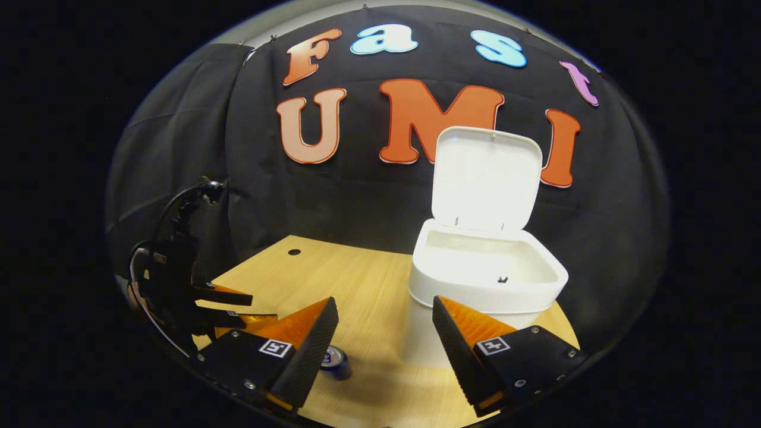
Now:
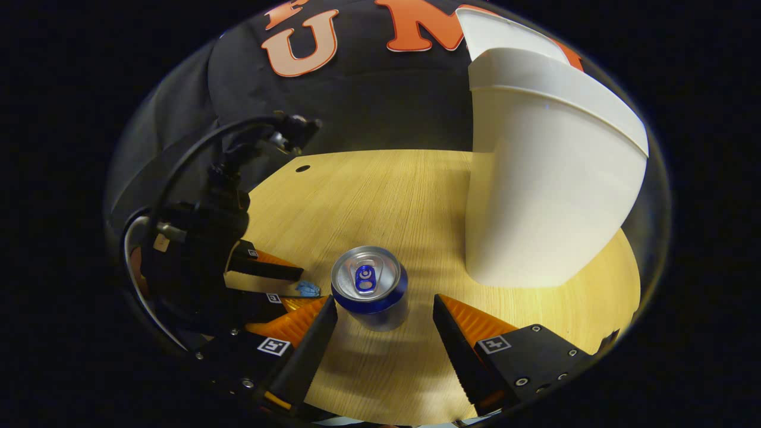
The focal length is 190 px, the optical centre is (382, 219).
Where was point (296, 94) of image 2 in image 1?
[298, 179]
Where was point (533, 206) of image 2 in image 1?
[433, 337]
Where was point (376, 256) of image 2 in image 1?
[332, 350]
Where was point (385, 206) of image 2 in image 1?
[353, 306]
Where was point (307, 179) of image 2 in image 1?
[298, 265]
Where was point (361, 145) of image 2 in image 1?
[347, 240]
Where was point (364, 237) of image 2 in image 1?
hidden
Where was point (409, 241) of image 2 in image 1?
[364, 335]
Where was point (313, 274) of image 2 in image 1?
hidden
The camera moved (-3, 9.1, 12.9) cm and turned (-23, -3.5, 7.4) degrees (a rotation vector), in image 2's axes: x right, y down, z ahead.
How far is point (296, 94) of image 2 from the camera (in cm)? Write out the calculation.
Match in image 1: (298, 179)
Lens distortion: too large to triangulate
Depth ≈ 43.5 cm
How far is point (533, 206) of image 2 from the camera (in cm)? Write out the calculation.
Match in image 1: (433, 337)
Lens distortion: too large to triangulate
Depth ≈ 12.7 cm
